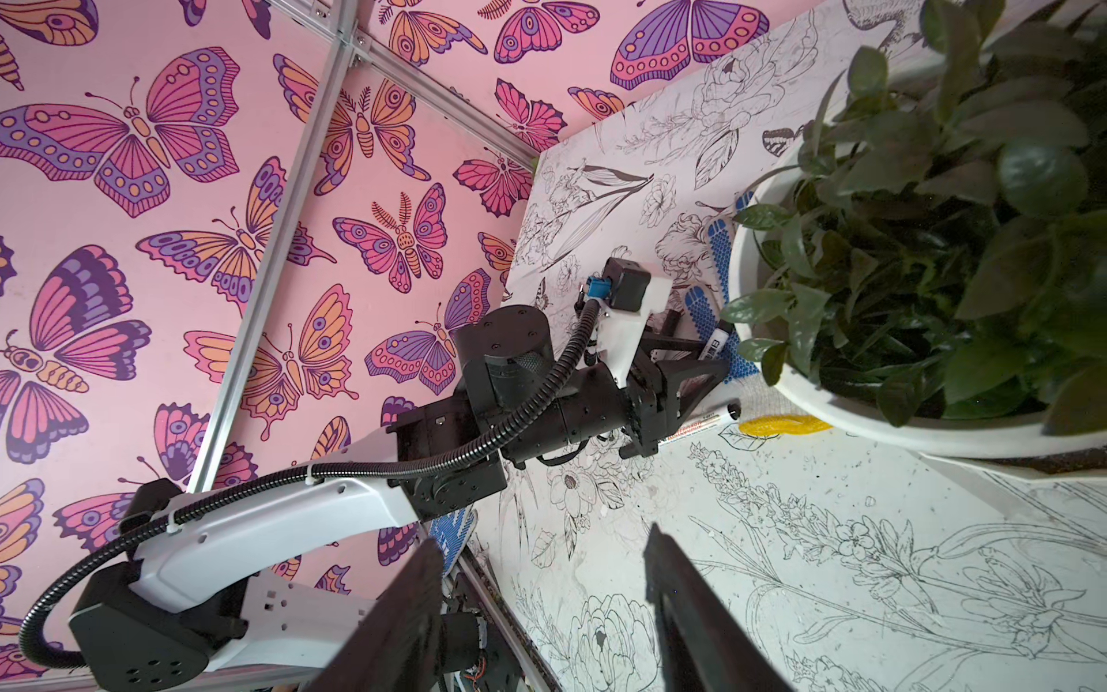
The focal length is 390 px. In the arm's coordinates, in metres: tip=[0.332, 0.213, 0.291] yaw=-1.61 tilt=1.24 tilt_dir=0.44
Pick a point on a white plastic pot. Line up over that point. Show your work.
White plastic pot: pixel (1001, 438)
Going straight down, the gripper lands at: (901, 566)
Gap right in the image: about 0.076 m
Gap up in the image: about 0.032 m
Image right, in the arm's axes = (cos(yaw), sin(yaw)) = (cos(-1.61), sin(-1.61)) = (-0.039, -0.999)
Image up, in the arm's axes = (-sin(yaw), cos(yaw)) = (0.999, -0.039)
Move = gap right * image right + gap up * image up = 0.076 * (-0.039, -0.999) + 0.032 * (0.999, -0.039) = (0.029, -0.077) m
Target = tip + move = (0.332, 0.213) + (0.029, -0.077) = (0.361, 0.136) m
Distance to move = sqrt(0.029^2 + (-0.077)^2) = 0.082 m
Lined up already (within 0.02 m)? 0.082 >= 0.02, so no
